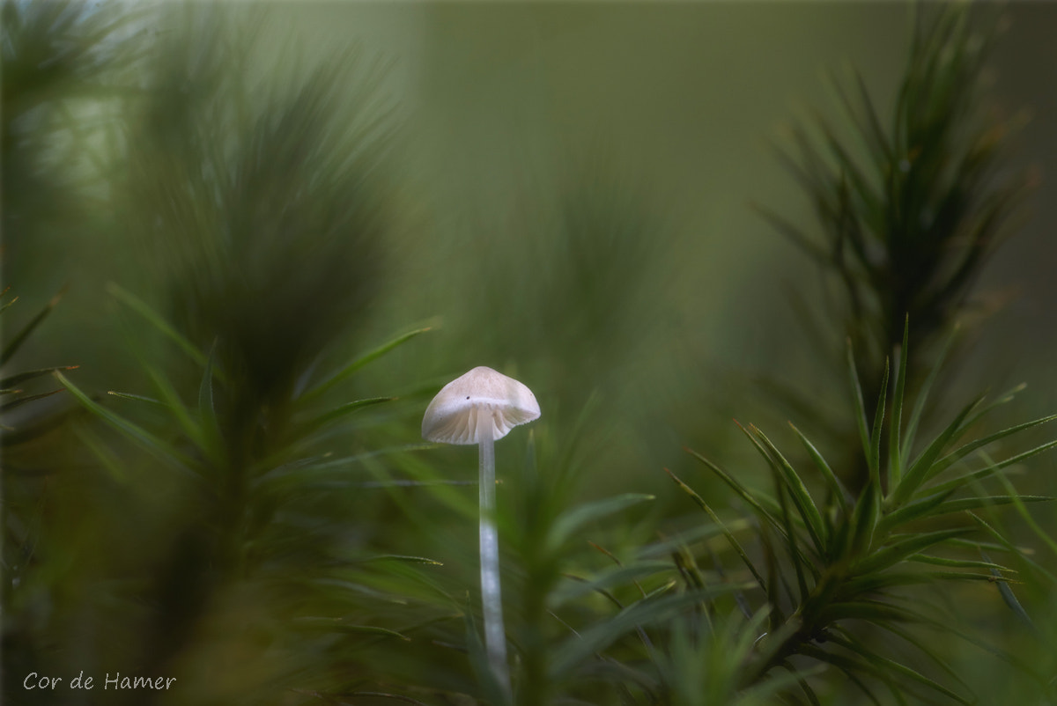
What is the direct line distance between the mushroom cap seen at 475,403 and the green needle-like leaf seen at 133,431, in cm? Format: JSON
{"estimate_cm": 1.9}

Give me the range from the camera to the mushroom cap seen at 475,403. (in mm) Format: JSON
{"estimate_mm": 46}

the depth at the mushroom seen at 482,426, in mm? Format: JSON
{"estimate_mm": 47}

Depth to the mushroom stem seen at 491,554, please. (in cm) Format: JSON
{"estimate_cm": 4.1}

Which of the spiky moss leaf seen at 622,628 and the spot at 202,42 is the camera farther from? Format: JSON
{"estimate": "spot at 202,42"}

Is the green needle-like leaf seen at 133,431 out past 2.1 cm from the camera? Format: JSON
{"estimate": true}

